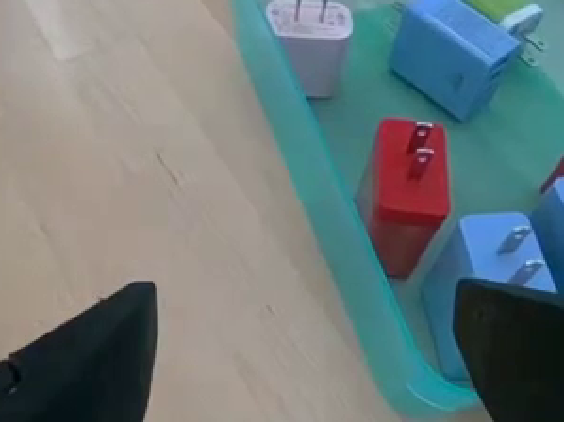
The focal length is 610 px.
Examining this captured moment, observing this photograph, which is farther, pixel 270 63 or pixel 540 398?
pixel 270 63

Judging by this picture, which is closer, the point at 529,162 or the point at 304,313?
the point at 304,313

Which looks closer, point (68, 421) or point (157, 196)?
point (68, 421)

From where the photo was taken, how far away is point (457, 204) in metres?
0.308

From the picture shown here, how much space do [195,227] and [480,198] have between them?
0.142 meters

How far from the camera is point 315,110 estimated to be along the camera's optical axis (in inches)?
13.11

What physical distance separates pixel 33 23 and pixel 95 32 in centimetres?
3.8

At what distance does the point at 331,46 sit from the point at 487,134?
0.328 ft

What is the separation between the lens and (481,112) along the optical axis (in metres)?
0.340

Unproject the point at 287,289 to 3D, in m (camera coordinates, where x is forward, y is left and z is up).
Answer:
(0.276, -0.002, -0.035)

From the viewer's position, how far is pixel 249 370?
254 millimetres

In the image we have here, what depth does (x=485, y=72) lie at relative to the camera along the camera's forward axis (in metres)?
0.301

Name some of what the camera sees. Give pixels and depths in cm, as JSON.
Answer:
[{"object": "white block", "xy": [312, 46], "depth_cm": 30.3}, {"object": "blue block", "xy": [451, 51], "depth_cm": 30.8}, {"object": "green tray", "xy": [314, 227], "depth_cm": 29.4}, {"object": "green block", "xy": [498, 6], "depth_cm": 33.9}]

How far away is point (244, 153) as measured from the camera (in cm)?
31.4

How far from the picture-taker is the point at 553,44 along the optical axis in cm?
36.1

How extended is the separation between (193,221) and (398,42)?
14.8cm

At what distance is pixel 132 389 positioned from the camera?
0.091 meters

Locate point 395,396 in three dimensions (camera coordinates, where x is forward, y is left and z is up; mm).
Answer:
(244, -45, -73)
